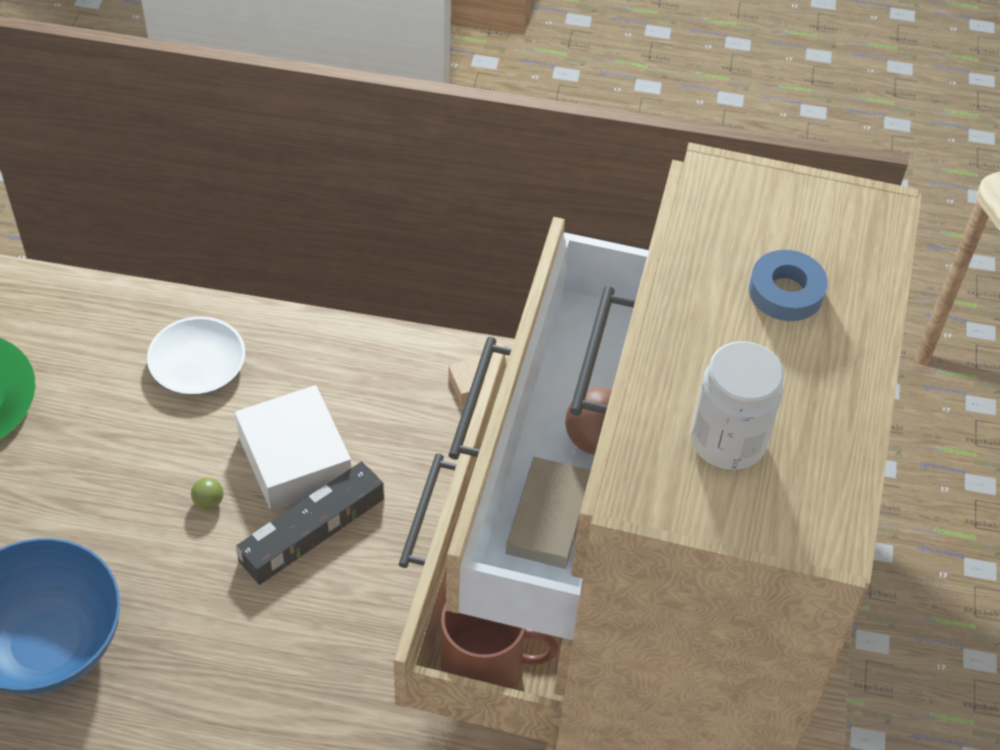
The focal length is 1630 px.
By my estimate, the box located at (548, 512) is one hundred fifty-seven centimetres from the camera.
The actual distance between the bowl located at (196, 355) and the box located at (548, 512) is close to seventy-four centimetres.
From the lens, point (275, 425) is about two hundred two centimetres away.
By my estimate, the bowl located at (196, 355) is two hundred fourteen centimetres from the camera.
Point (307, 444) sits two hundred centimetres from the camera.
The range from the camera to the ball located at (207, 493) is one hundred ninety-eight centimetres.
By my estimate, point (247, 559) is one hundred ninety-three centimetres from the camera.
Measured from the camera, point (473, 79) is three hundred forty-two centimetres away.
